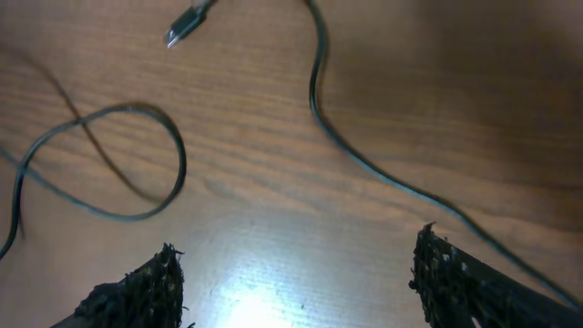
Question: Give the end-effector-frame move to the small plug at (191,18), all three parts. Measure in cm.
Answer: 8.8 centimeters left; 7.9 centimeters up; 22.0 centimeters forward

